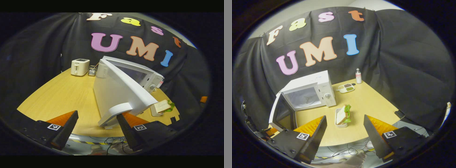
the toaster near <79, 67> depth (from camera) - 0.56 metres
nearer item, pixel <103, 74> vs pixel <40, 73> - pixel <103, 74>
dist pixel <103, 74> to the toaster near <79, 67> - 0.36 metres
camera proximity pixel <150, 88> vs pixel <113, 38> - pixel <150, 88>
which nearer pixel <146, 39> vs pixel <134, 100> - pixel <134, 100>
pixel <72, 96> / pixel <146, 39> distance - 0.90 metres
